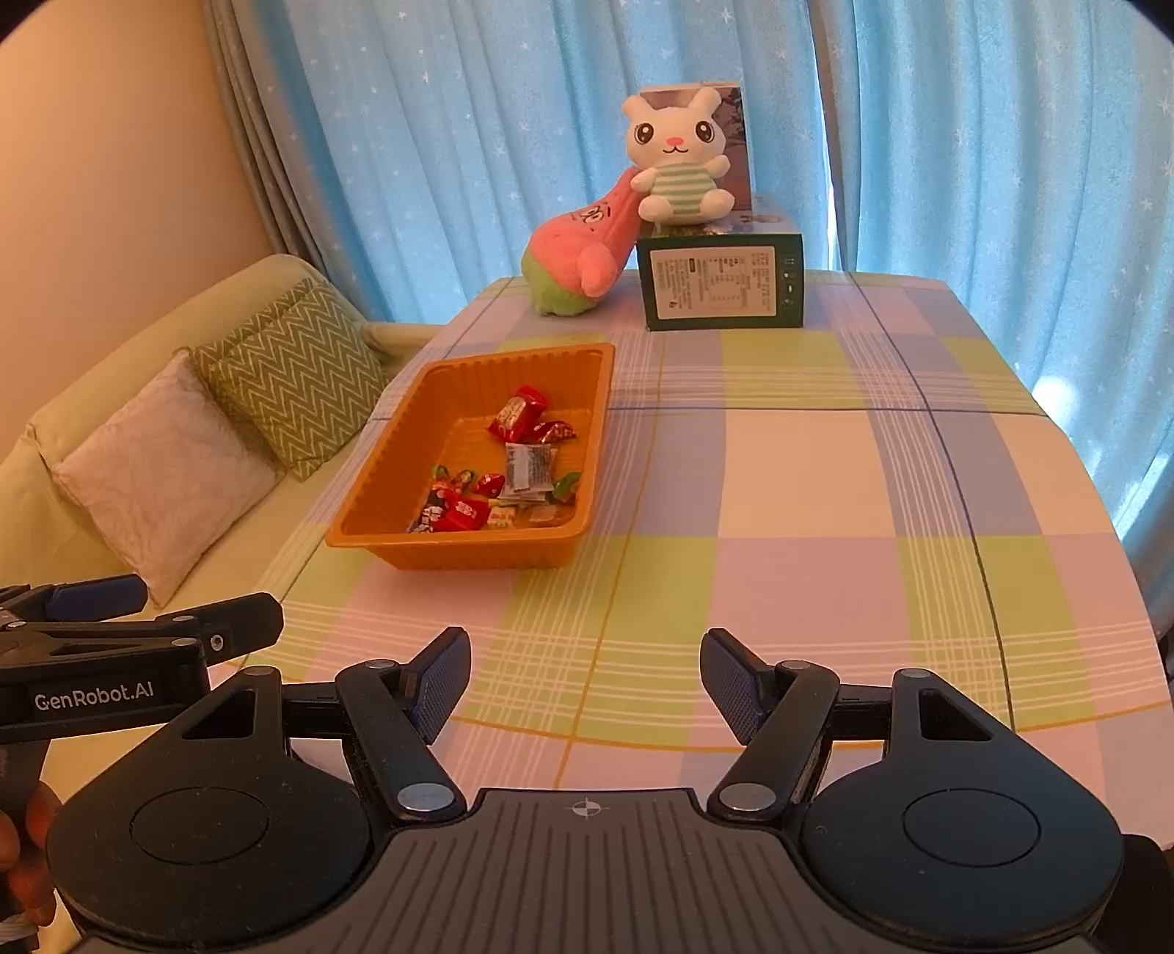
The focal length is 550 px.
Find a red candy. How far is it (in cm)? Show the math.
Position in the image: (523, 409)
Opposite edges: (501, 439), (538, 392)
Size in the image = √((538 - 501)² + (439 - 392)²) = 60 px
Actual size ≈ 6.1 cm
Distance = focal length × actual size / size in the image = 550 × 6.1 / 60 = 55.9 cm
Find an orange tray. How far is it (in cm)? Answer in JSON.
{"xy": [438, 425], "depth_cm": 57.6}
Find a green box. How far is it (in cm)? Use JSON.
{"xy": [735, 269], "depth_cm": 60.9}
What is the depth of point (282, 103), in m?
1.02
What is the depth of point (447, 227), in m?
1.20
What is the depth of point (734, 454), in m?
0.49
